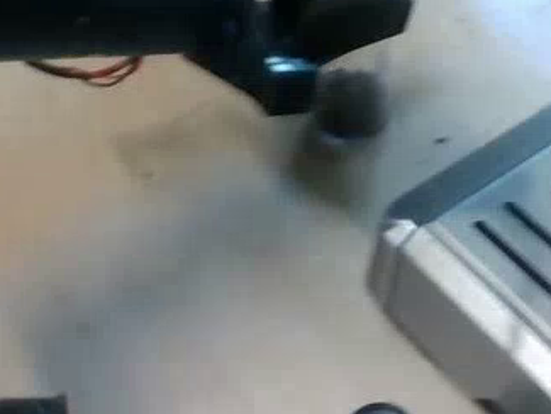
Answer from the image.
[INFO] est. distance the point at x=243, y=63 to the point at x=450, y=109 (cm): 16.1
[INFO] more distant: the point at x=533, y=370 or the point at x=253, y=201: point at x=253, y=201
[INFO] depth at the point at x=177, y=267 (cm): 48.1
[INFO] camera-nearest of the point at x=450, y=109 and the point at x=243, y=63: point at x=243, y=63
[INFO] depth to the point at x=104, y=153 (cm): 53.9
